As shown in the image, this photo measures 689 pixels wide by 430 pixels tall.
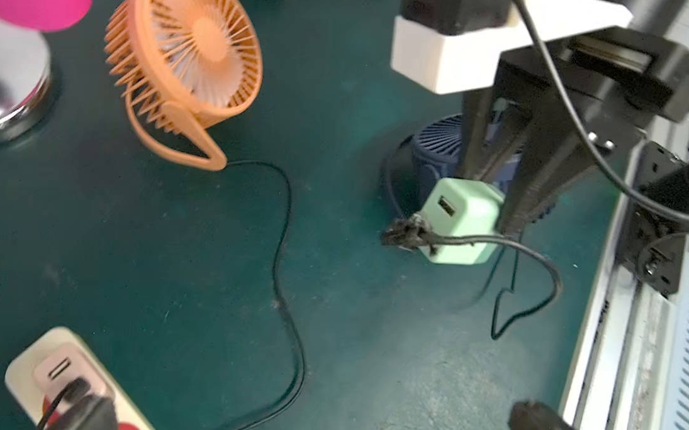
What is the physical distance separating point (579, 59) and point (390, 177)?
0.266 metres

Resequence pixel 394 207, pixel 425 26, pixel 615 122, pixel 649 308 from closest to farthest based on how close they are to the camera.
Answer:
pixel 425 26, pixel 615 122, pixel 394 207, pixel 649 308

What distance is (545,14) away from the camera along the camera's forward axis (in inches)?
6.16

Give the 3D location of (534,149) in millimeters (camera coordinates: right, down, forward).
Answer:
(94, -31, 216)

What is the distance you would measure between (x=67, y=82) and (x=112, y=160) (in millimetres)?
96

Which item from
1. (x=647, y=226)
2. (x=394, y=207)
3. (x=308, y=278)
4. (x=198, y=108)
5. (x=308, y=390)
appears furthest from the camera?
(x=647, y=226)

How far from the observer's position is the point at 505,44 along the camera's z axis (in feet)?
0.496

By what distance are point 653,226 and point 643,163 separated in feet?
0.264

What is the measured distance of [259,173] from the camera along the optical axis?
16.22 inches

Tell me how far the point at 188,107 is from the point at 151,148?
8.6 centimetres

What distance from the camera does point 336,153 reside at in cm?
44.6

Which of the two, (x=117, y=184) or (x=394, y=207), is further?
(x=394, y=207)

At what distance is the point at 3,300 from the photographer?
0.308 m

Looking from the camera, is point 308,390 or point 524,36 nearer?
point 524,36

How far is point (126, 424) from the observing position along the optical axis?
28.0cm

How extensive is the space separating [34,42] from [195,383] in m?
0.331

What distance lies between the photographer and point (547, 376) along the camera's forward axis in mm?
420

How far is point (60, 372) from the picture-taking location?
0.792 ft

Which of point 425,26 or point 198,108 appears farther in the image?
point 198,108

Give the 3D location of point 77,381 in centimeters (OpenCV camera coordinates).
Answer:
(-15.3, 8.8, 23.7)

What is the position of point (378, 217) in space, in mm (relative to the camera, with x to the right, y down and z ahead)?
(33, 0, 432)

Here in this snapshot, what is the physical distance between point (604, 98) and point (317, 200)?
270 millimetres

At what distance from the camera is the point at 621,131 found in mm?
201
